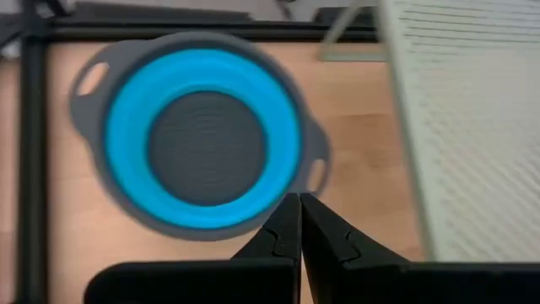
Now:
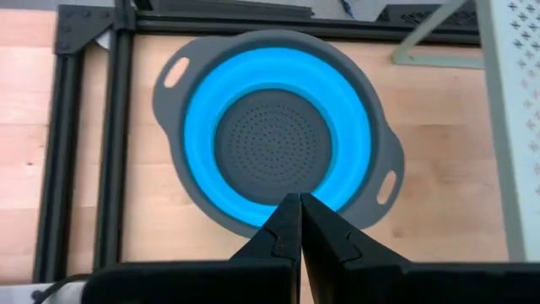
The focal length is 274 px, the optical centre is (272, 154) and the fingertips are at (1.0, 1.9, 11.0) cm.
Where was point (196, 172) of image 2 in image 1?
[127, 181]
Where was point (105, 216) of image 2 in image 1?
[27, 239]
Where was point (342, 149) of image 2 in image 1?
[275, 144]
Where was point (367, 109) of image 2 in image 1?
[293, 104]
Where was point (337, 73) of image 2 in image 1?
[261, 72]
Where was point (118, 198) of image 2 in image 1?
[40, 218]
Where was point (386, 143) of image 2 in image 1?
[311, 135]
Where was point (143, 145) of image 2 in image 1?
[67, 159]
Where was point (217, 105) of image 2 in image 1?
[145, 111]
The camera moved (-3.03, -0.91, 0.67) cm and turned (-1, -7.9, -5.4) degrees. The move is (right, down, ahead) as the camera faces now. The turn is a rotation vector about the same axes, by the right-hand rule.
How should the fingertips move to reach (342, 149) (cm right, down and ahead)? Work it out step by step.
Same point in image 1: (275, 144)
Lens distortion: small
Without the rotation = (275, 144) rotated by (1, 7.9, 5.4) degrees = (314, 141)
Shift in x = 314 - 342 = -28 px
Pixels from centre = 314 - 272 = 42 px
Depth = (focal length * move right - pixels from centre * move ahead) / shift = (274 * (-3.03) - 42 * 0.67) / (-28) = (-830.22 - 28.14) / (-28) = -858.36 / (-28) = 30.7 cm
Right of the camera ~ 7.9 cm
Down from the camera ~ -0.7 cm
From the fingertips = (right, down, depth) - fingertips = (7.9, -0.7, 30.7) - (1.0, 1.9, 11.0) = (6.9, -2.6, 19.7) cm
If I closed now, would that point be between the fingertips? no
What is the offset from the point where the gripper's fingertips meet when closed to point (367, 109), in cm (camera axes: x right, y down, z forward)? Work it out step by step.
Same point in image 1: (293, 104)
Lens distortion: small
Without the rotation = (293, 104) rotated by (1, 7.9, 5.4) degrees = (337, 102)
Shift in x = 337 - 367 = -30 px
Pixels from centre = 337 - 272 = 65 px
Depth = (focal length * move right - pixels from centre * move ahead) / shift = (274 * (-3.03) - 65 * 0.67) / (-30) = (-830.22 - 43.55) / (-30) = -873.77 / (-30) = 29.1 cm
Right of the camera ~ 10.2 cm
Down from the camera ~ -4.9 cm
From the fingertips = (right, down, depth) - fingertips = (10.2, -4.9, 29.1) - (1.0, 1.9, 11.0) = (9.2, -6.8, 18.1) cm
If I closed now, would that point be between the fingertips? no
